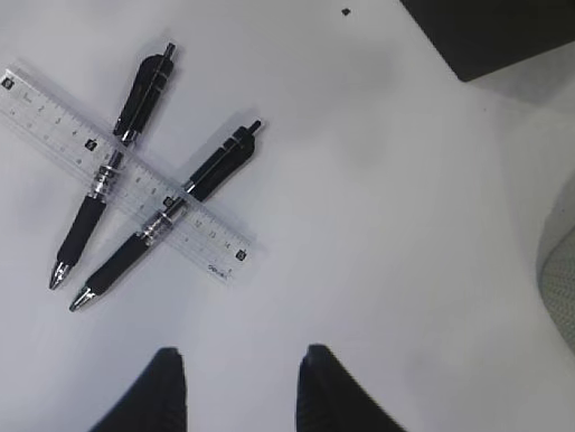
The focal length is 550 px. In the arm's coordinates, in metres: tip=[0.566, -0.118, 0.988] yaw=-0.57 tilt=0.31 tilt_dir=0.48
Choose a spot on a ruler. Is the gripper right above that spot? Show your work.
Ruler: at (25, 101)
Spot straight below the gripper: (180, 238)
Offset right in the image: about -0.080 m
Offset up in the image: about 0.075 m
Image right, in the arm's axes = (cos(yaw), sin(yaw)) = (cos(-0.57), sin(-0.57)) = (0.842, -0.540)
Image up, in the arm's axes = (-sin(yaw), cos(yaw)) = (0.540, 0.842)
Move = offset right * image right + offset up * image up = -0.080 * (0.842, -0.540) + 0.075 * (0.540, 0.842) = (-0.027, 0.106) m
Goal = tip + move = (0.566, -0.118) + (-0.027, 0.106) = (0.539, -0.012) m
Distance to move = sqrt((-0.027)^2 + 0.106^2) = 0.109 m
Lined up (within 0.02 m)? 0.109 >= 0.02, so no
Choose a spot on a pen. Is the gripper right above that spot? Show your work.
Pen: at (236, 150)
Spot straight below the gripper: (180, 238)
Offset right in the image: about 0.032 m
Offset up in the image: about 0.049 m
Image right, in the arm's axes = (cos(yaw), sin(yaw)) = (cos(-0.57), sin(-0.57)) = (0.842, -0.540)
Image up, in the arm's axes = (-sin(yaw), cos(yaw)) = (0.540, 0.842)
Move = offset right * image right + offset up * image up = 0.032 * (0.842, -0.540) + 0.049 * (0.540, 0.842) = (0.053, 0.024) m
Goal = tip + move = (0.566, -0.118) + (0.053, 0.024) = (0.619, -0.094) m
Distance to move = sqrt(0.053^2 + 0.024^2) = 0.058 m
Lined up (within 0.02 m)? 0.058 >= 0.02, so no
